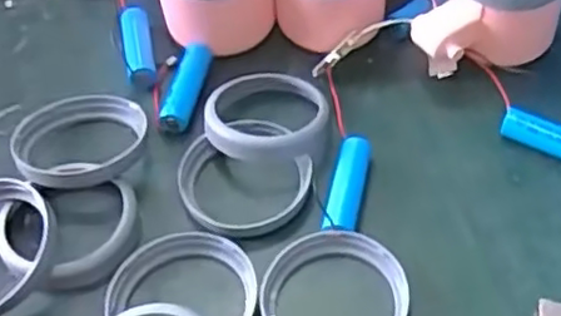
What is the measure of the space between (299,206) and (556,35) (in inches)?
6.56

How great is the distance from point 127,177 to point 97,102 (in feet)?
0.160

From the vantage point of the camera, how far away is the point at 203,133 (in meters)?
0.368

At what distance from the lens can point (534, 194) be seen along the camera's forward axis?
349mm

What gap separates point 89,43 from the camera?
422 millimetres

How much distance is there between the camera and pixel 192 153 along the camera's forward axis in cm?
36.8

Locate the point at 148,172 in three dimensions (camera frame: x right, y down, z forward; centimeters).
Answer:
(-6.0, 0.6, 37.2)

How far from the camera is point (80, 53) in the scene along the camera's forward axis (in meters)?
0.420

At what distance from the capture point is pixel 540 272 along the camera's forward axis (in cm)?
32.5

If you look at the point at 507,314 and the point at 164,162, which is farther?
the point at 164,162

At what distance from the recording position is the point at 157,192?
1.236 ft

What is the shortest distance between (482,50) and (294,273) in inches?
5.89

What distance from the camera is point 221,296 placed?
13.01 inches

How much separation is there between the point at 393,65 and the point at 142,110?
12.8 cm

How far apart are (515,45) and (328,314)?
0.167m

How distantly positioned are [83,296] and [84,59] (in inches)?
5.27

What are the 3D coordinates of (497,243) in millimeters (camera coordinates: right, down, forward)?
(95, 38, 335)

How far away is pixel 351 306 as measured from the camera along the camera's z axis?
0.334 m

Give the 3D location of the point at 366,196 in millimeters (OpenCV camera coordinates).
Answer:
(39, 17, 356)
